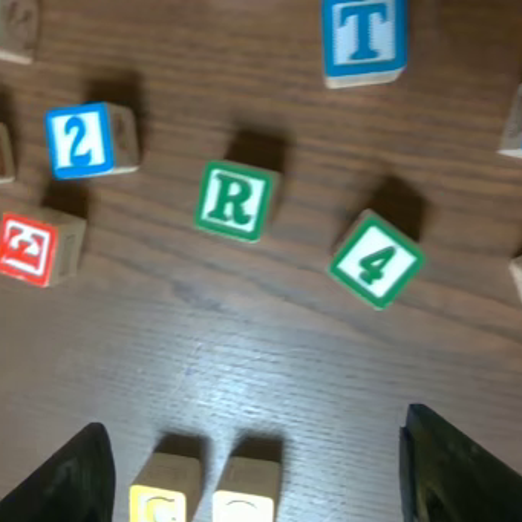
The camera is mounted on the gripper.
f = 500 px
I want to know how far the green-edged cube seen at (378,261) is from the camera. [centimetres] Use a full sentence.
Relative to the camera, the green-edged cube seen at (378,261) sits at a depth of 20.5 cm.
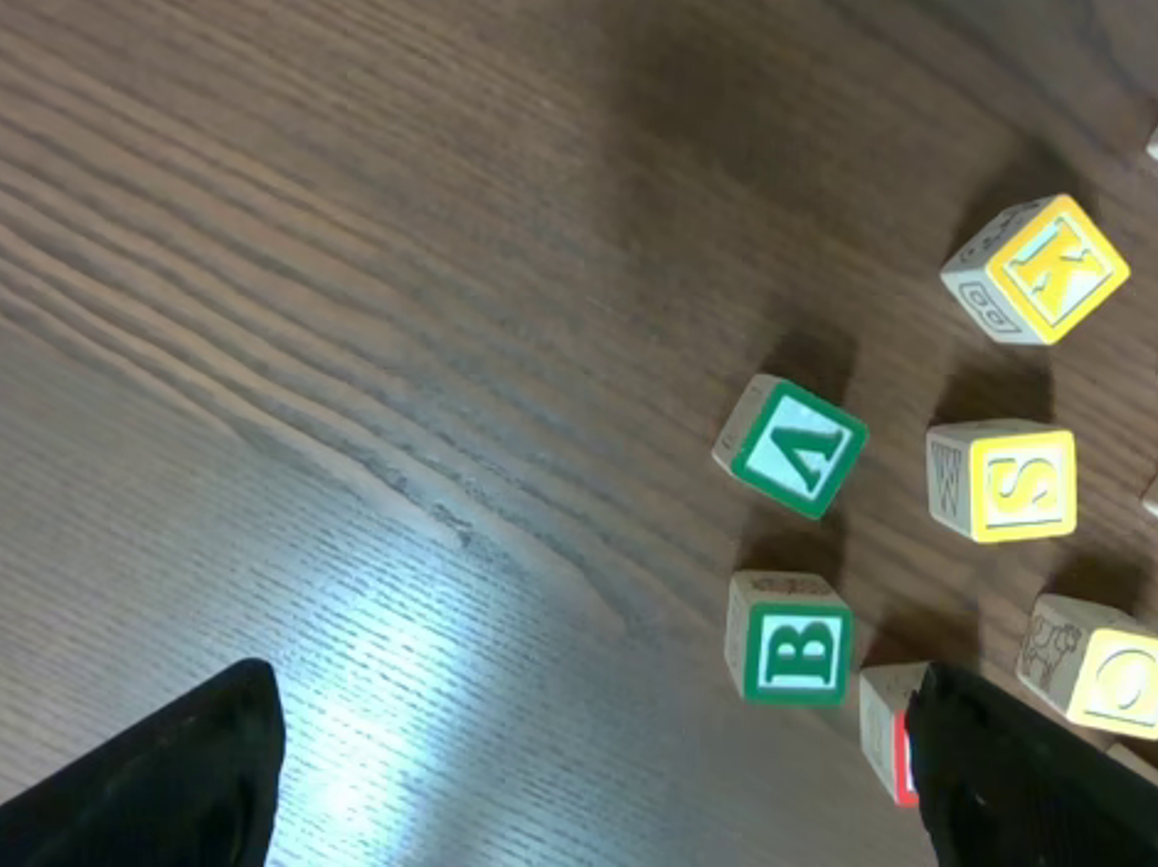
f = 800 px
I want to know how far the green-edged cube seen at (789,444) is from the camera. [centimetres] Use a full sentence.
Relative to the camera, the green-edged cube seen at (789,444) sits at a depth of 22.3 cm.
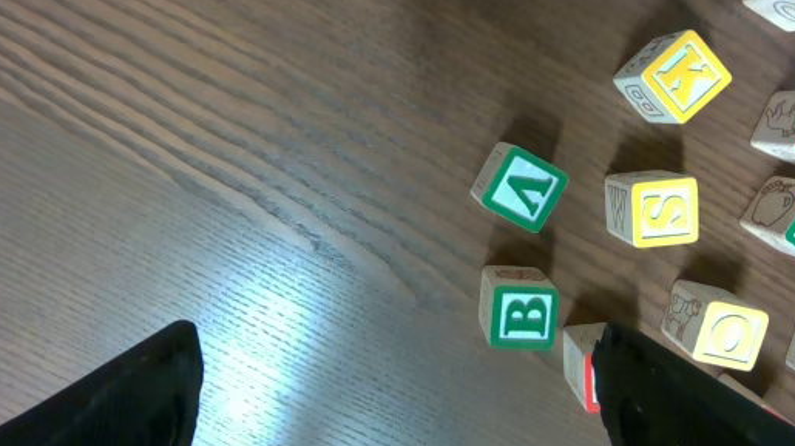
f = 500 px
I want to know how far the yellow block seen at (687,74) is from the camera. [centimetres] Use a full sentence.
Relative to the camera, the yellow block seen at (687,74) sits at a depth of 21.7 cm.
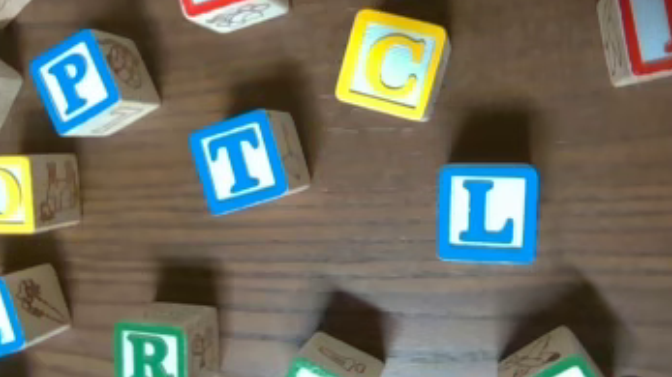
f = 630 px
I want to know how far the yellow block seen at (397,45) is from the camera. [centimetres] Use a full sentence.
Relative to the camera, the yellow block seen at (397,45) sits at a depth of 19.7 cm.
